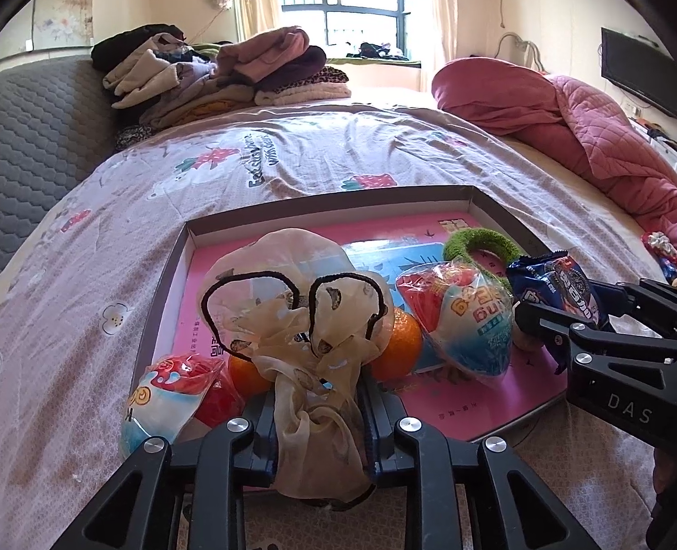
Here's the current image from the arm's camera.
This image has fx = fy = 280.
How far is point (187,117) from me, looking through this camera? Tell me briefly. I'd estimate 863 mm.
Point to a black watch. I don't see the black watch anywhere in the frame.
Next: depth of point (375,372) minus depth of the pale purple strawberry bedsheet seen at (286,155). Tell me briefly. That's about -279 mm.
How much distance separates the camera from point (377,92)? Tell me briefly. The camera is 1081 mm from point (377,92).
